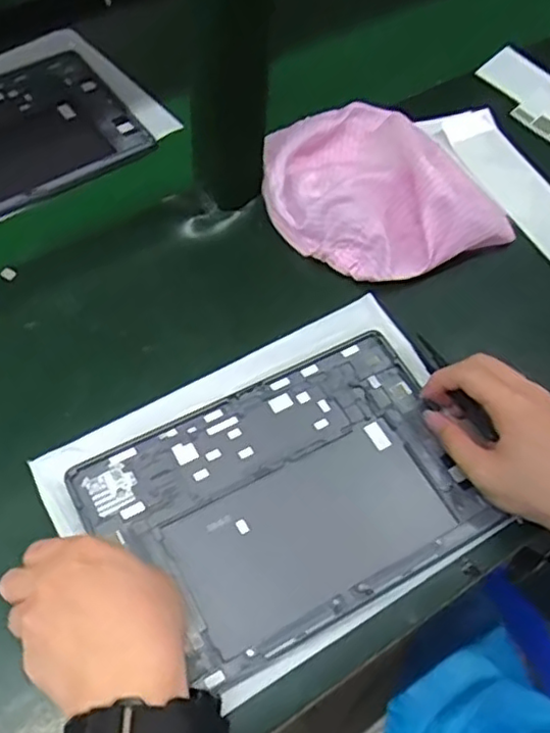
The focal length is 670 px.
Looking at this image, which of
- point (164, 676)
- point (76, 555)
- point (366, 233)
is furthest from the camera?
point (366, 233)

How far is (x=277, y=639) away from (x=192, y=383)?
19.0 centimetres

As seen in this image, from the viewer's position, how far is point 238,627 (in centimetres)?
41.1

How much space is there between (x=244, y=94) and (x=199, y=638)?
0.374 metres

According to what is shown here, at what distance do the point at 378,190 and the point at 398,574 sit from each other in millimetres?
322

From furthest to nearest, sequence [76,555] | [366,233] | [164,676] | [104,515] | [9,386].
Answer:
[366,233] → [9,386] → [104,515] → [76,555] → [164,676]

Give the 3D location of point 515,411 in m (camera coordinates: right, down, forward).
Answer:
(0.154, 0.029, 0.434)

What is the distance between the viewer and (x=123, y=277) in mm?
544

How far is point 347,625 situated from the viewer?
1.364 feet

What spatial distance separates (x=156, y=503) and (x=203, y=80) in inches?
12.03

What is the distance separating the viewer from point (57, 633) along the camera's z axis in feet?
1.096

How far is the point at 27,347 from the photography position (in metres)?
0.510

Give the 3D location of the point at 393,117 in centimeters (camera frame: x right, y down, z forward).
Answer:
(11.1, -23.3, 63.6)

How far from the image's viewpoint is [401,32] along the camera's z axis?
2.544ft

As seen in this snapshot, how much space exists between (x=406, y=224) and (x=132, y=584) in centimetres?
36.8

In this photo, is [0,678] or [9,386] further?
[9,386]

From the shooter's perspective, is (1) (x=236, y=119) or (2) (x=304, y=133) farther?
(2) (x=304, y=133)

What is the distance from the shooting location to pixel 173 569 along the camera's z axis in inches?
16.87

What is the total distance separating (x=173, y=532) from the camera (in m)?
0.439

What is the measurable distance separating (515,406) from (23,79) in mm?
573

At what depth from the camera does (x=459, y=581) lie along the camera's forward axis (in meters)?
0.443

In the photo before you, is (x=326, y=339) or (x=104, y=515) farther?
(x=326, y=339)

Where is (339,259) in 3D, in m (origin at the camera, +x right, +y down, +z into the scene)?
(0.053, -0.089, 0.563)
